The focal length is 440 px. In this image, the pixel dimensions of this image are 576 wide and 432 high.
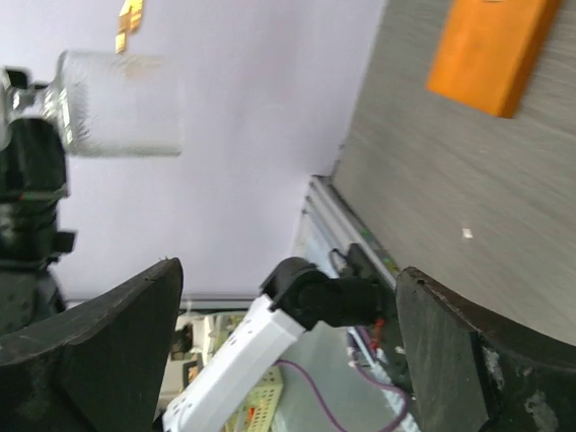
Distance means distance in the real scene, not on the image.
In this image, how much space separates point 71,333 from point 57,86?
0.223 meters

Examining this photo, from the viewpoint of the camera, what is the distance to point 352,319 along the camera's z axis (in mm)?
536

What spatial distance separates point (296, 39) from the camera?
2.268 feet

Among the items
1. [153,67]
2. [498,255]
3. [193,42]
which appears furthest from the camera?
[193,42]

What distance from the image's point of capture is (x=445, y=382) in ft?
0.323

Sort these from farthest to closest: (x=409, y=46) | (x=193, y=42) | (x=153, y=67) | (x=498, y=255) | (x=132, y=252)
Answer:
(x=132, y=252), (x=193, y=42), (x=409, y=46), (x=498, y=255), (x=153, y=67)

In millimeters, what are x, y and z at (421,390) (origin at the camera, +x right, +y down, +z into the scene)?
(36, 47, 116)

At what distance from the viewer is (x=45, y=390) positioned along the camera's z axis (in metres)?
0.068

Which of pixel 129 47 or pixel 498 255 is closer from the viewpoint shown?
pixel 498 255

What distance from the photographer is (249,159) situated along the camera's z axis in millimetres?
772

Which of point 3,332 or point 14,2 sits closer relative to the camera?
point 3,332

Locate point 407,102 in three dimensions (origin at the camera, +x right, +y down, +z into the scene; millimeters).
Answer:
(151, -143, 555)

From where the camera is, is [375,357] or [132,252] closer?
[375,357]

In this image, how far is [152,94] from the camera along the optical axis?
28.1 cm

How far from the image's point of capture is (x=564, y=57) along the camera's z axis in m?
0.348

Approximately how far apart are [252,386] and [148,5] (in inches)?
20.73

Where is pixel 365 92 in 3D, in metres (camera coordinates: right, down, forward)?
(0.117, -0.186, 0.661)

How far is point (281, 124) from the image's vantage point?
29.71 inches

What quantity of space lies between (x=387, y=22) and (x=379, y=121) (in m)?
0.138

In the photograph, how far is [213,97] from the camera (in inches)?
27.64

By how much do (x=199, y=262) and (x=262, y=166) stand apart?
0.225m

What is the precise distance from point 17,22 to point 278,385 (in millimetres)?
748

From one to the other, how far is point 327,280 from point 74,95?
0.348 m
